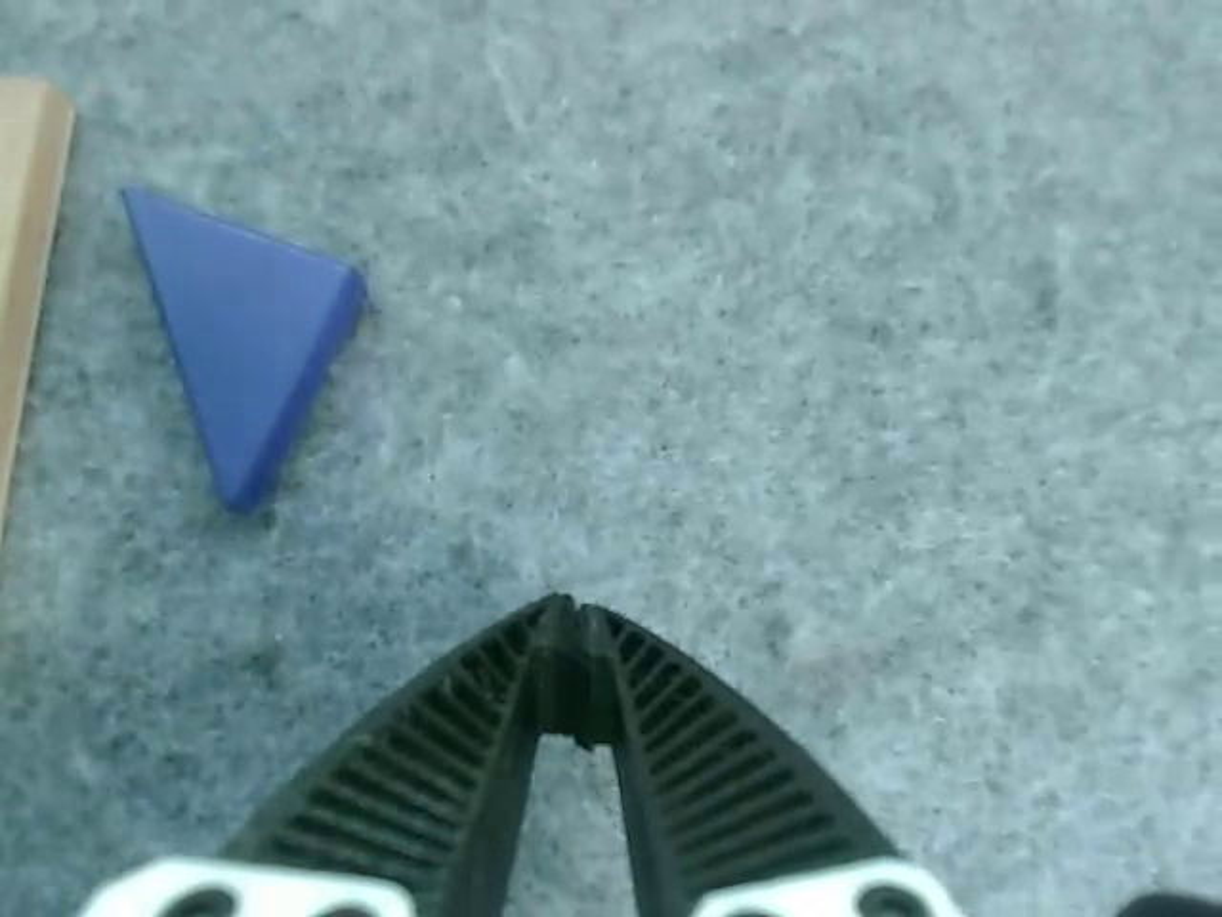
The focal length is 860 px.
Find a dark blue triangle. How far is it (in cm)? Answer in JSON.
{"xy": [239, 335], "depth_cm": 14.8}
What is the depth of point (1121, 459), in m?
0.15
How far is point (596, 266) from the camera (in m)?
0.16
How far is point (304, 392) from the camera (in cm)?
14.9
